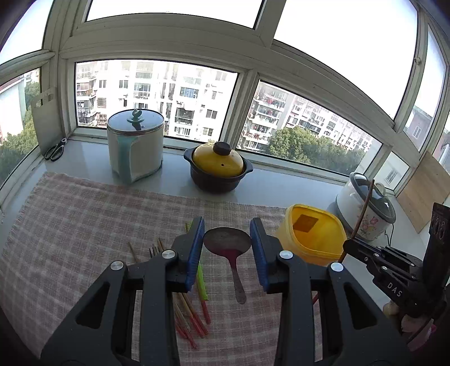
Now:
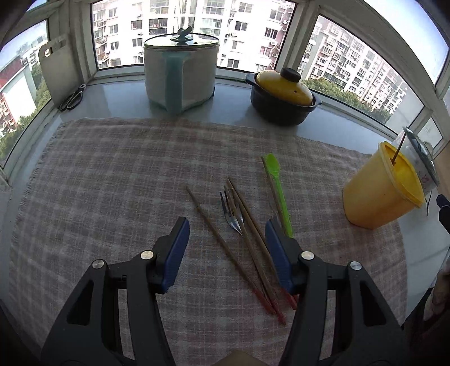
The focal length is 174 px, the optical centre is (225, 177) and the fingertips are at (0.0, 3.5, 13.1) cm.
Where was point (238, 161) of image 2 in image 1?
[168, 225]
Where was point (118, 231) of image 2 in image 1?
[82, 265]
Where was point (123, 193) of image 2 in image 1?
[87, 241]
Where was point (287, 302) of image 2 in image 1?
[196, 332]
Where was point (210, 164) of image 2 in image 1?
[147, 227]
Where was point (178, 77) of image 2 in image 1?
[127, 157]
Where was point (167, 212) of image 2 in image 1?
[114, 258]
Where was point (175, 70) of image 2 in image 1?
[124, 151]
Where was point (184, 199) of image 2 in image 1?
[126, 250]
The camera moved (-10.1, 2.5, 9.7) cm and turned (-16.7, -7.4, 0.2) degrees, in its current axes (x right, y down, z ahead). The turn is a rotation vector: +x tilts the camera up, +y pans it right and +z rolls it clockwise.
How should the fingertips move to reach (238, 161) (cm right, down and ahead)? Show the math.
In image 1: (168, 225)
Lens distortion: too large to triangulate
Estimated depth ≈ 30.1 cm
Right of the camera ≈ 2.1 cm
Down from the camera ≈ -2.9 cm
Offset = (right, down, depth) - fingertips = (2.1, -2.9, 30.1) - (0.0, 3.5, 13.1) = (2.1, -6.4, 17.0) cm
Would closing now pinch that exact spot? no
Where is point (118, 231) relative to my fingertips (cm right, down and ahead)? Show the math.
In image 1: (82, 265)
Lens distortion: too large to triangulate
Estimated depth ≈ 20.1 cm
Right of the camera ≈ -15.1 cm
Down from the camera ≈ 7.4 cm
Offset = (right, down, depth) - fingertips = (-15.1, 7.4, 20.1) - (0.0, 3.5, 13.1) = (-15.1, 3.9, 7.0) cm
Would closing now pinch that exact spot? no
